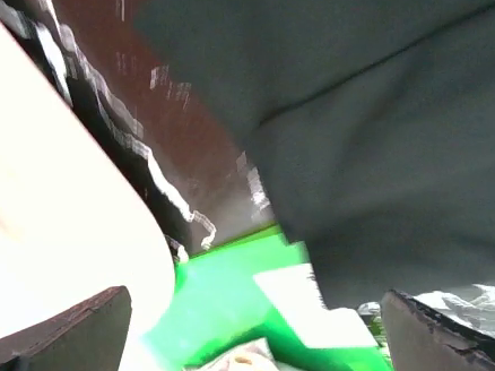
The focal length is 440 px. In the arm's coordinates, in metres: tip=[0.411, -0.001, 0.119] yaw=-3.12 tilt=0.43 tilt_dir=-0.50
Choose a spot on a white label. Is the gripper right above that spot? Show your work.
White label: pixel (291, 290)
Spot straight below the gripper: (335, 161)
Gap right in the image ≈ -0.018 m
Gap up in the image ≈ -0.092 m
Image right, in the arm's axes = (cos(yaw), sin(yaw)) = (cos(-3.12), sin(-3.12)) = (-1.000, -0.022)
Image up, in the arm's axes = (-sin(yaw), cos(yaw)) = (0.022, -1.000)
Move = gap right * image right + gap up * image up = -0.018 * (-1.000, -0.022) + (-0.092) * (0.022, -1.000) = (0.016, 0.092) m
Target = tip + move = (0.411, -0.001) + (0.016, 0.092) = (0.427, 0.091) m
Distance to move = sqrt(0.016^2 + 0.092^2) = 0.093 m
Lined up (within 0.02 m)? 0.093 >= 0.02, so no
